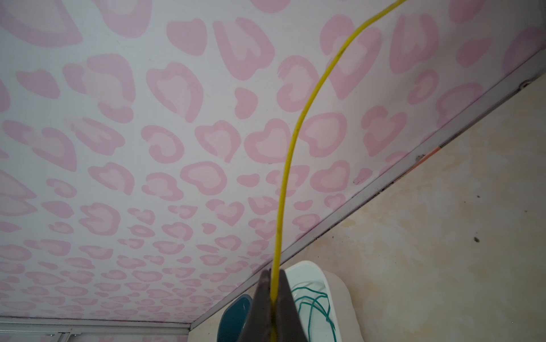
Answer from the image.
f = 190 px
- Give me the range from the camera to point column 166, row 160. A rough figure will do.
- 28 centimetres.
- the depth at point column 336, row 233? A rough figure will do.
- 35 centimetres.
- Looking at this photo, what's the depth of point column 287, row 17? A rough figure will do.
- 19 centimetres.
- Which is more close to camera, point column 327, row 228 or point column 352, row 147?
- Point column 352, row 147.
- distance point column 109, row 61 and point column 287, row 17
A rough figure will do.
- 19 centimetres.
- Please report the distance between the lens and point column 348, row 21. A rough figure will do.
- 19 centimetres.
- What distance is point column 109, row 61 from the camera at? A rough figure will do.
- 20 centimetres.
